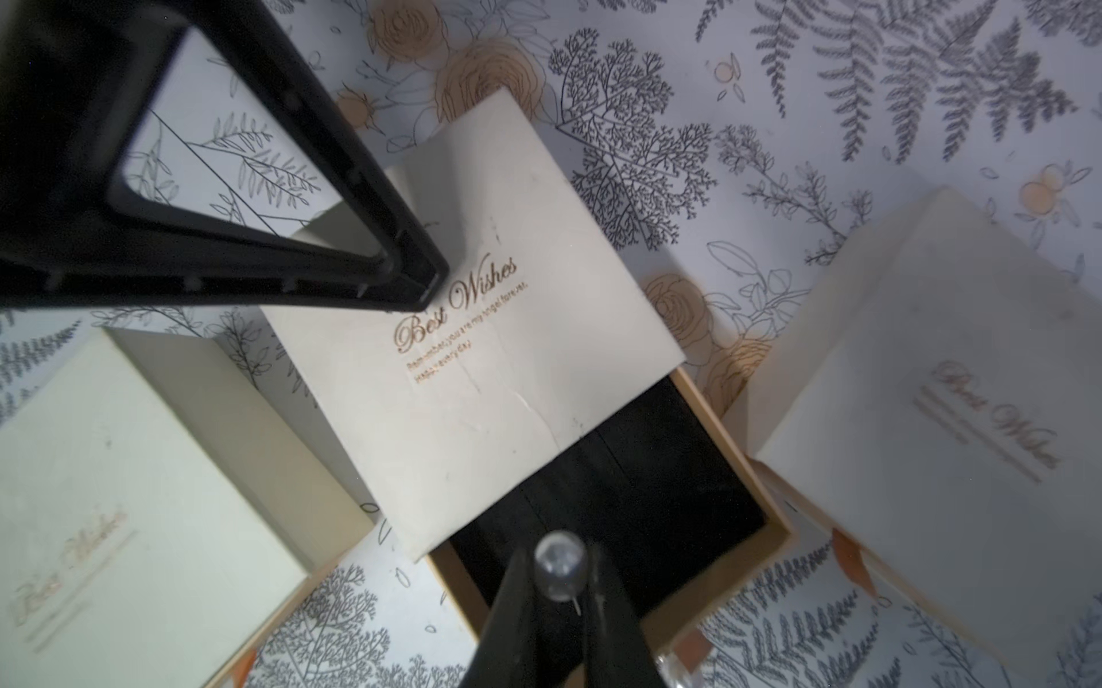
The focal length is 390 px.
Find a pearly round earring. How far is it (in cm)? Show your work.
Position in the image: (559, 566)
Opposite edges: (534, 572), (586, 572)
Apparent size = 586 - 534 = 52 px
True size ≈ 1.2 cm
Depth = focal length × true size / apparent size = 390 × 1.2 / 52 = 9.0 cm
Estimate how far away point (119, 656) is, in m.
0.105
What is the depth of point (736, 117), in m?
0.149
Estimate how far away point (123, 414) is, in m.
0.109
